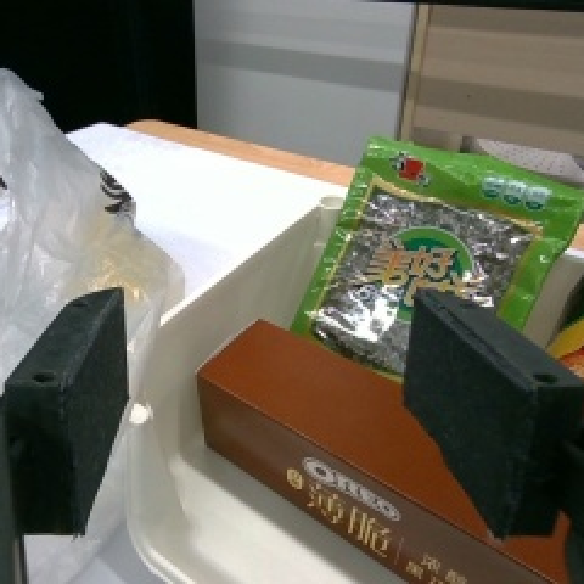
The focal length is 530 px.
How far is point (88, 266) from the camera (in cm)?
23.3
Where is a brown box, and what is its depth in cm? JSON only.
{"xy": [307, 419], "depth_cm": 20.9}
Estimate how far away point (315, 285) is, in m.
0.287
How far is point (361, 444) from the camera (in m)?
0.199
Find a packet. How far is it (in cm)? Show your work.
Position in the image: (458, 225)
Opposite edges: (337, 221), (533, 303)
Size in the image = sqrt((533 - 337)^2 + (303 - 221)^2) = 212 px
Real size: about 10.0 cm
Depth = focal length * real size / size in the image = 530 * 10.0 / 212 = 25.0 cm
